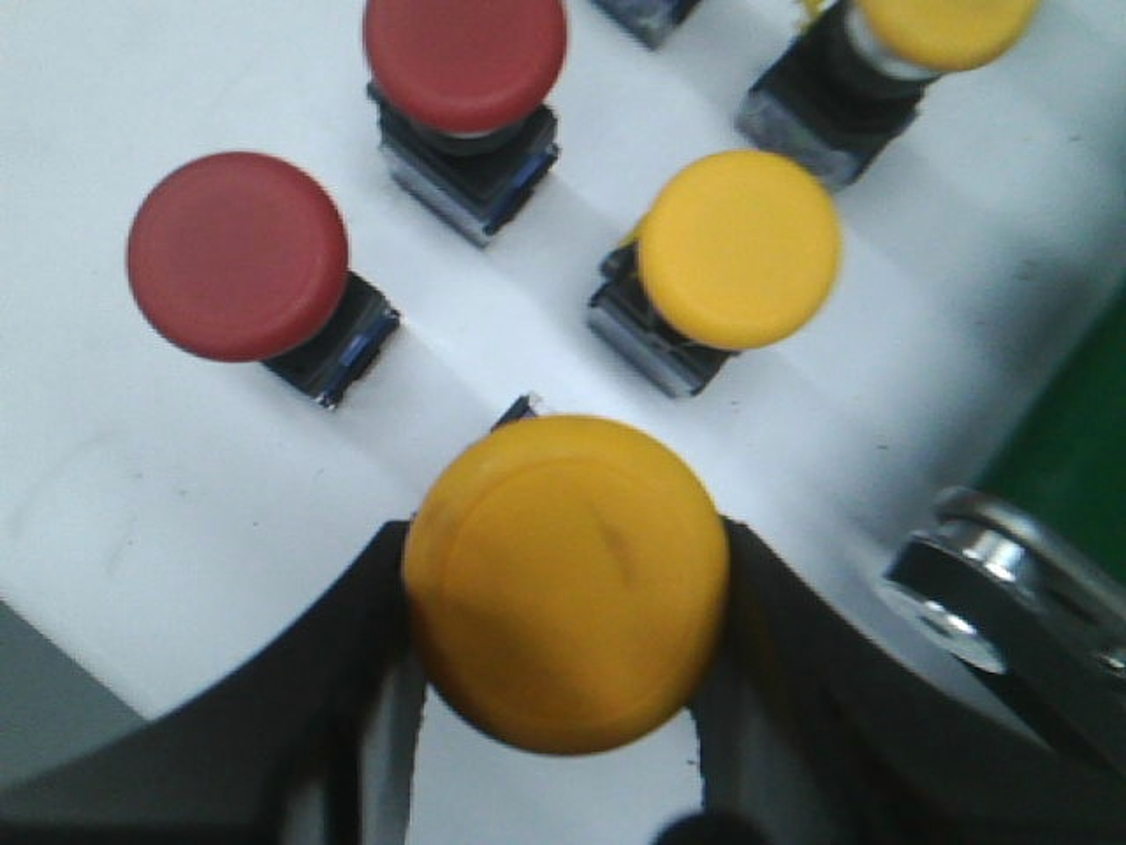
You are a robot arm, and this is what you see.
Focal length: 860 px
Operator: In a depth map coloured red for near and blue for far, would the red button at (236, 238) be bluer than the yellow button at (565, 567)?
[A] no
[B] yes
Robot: [B]
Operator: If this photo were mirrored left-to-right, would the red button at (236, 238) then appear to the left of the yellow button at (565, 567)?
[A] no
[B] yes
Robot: [A]
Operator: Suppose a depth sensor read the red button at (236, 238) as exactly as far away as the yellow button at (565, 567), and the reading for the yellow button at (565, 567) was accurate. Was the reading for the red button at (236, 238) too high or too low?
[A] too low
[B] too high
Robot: [A]
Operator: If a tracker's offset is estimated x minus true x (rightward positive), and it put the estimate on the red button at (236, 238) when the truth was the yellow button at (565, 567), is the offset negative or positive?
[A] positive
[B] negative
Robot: [B]
